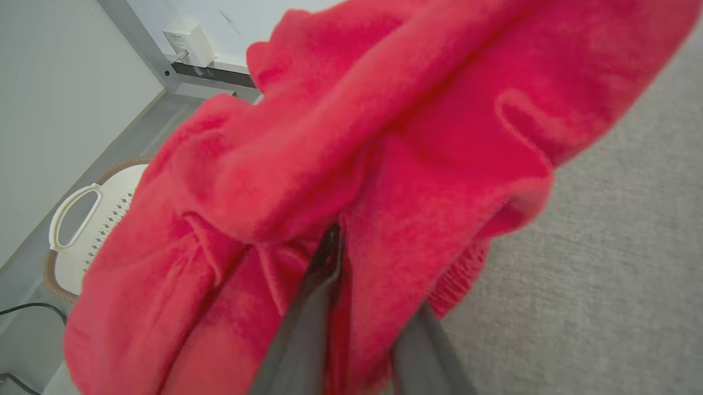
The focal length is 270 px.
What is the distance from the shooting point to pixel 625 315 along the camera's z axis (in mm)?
63

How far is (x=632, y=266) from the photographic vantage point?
6.8 centimetres

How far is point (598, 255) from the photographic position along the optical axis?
7.1 centimetres

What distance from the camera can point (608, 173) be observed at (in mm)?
82

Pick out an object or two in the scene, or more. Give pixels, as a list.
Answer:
- wall box (189, 40)
- white perforated basket (83, 219)
- garment (384, 137)

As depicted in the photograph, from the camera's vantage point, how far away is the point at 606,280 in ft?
0.22

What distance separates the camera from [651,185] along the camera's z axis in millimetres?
78

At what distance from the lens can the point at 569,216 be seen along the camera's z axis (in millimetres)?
78

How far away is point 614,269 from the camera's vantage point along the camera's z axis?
2.70 inches
